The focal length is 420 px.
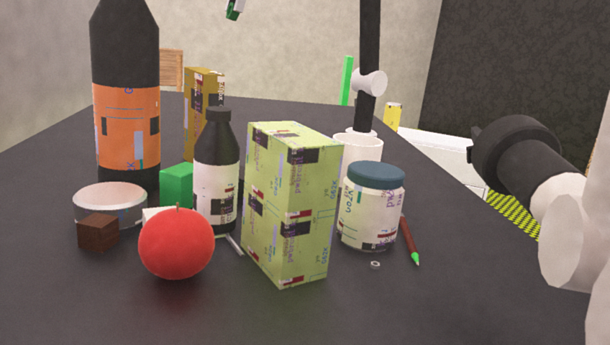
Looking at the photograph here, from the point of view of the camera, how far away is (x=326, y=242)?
0.446 metres

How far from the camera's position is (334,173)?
420 mm

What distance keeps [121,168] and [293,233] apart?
30.9 centimetres

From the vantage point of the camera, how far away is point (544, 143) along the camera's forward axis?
0.435 metres

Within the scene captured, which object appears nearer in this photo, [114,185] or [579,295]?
[579,295]

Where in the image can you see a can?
(111, 202)

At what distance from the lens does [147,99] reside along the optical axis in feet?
1.913

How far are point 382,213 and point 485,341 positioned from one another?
0.173 metres

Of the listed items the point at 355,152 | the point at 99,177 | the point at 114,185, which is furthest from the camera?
the point at 355,152

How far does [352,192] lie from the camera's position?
0.510 metres

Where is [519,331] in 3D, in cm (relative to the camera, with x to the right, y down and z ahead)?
(20.7, 15.4, 41.0)

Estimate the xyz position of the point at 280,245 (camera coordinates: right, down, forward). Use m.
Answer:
(-0.024, 0.073, 0.422)

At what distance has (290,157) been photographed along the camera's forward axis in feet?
1.281

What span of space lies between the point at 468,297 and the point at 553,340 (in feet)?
0.275

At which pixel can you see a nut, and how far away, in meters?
(231, 13), 0.691 meters

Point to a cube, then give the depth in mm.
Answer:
[98,232], 457 mm

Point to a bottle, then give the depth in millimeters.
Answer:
(216, 171), 500 millimeters

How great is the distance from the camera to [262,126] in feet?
1.467

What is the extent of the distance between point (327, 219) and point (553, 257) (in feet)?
0.659

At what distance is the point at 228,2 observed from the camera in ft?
2.340

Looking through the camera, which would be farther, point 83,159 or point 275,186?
point 83,159
